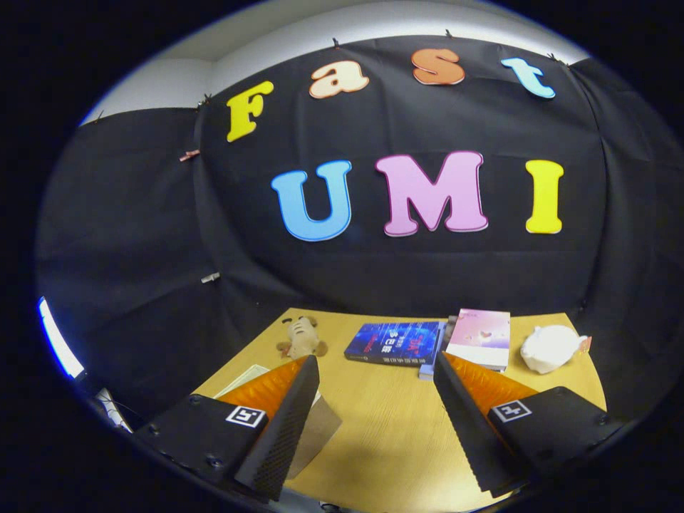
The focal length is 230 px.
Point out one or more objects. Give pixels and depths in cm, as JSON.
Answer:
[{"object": "dark blue book", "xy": [391, 343], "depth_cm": 60.6}, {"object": "white plush toy", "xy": [551, 348], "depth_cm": 32.9}, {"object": "wooden table", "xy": [385, 434], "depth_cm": 35.0}, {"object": "pink book", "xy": [479, 338], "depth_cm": 47.6}, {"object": "small tan plush toy", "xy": [301, 338], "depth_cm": 70.3}]

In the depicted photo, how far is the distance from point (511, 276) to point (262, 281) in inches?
43.80

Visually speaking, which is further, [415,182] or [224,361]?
[224,361]

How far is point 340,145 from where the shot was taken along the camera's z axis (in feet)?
2.555

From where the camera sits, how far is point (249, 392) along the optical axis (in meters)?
0.092

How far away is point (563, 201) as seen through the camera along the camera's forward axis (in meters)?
0.546

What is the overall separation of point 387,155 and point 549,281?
833 mm

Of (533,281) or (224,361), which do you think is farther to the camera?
(224,361)

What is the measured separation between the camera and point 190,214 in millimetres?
1028

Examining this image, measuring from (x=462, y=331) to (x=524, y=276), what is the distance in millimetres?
419

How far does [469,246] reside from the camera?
727mm

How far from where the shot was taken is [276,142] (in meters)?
0.862

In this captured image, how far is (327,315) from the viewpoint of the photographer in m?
0.943

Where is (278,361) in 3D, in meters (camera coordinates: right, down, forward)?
(-0.224, 0.392, 0.686)

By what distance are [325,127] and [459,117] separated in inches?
19.72

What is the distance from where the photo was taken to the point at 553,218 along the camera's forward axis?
58.0 cm

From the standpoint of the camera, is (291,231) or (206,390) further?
(291,231)

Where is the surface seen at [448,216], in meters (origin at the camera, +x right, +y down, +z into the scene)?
(0.357, -0.162, 0.726)
